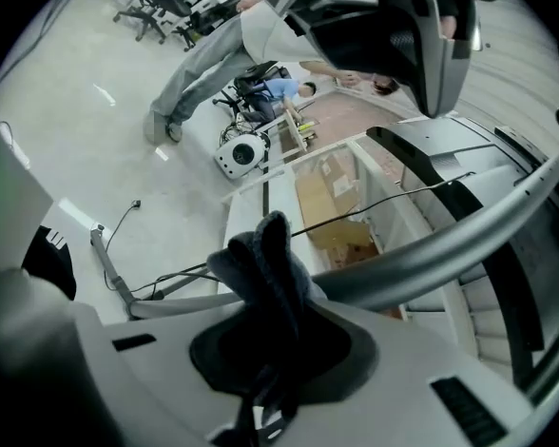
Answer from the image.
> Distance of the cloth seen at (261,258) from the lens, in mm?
74 mm
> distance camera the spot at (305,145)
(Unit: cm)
214.3 cm
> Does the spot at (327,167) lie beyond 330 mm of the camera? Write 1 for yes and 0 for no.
1
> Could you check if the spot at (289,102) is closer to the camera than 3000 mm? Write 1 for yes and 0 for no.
1
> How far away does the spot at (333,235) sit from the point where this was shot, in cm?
61.5 cm
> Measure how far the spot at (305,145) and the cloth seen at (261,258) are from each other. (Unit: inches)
96.9 in
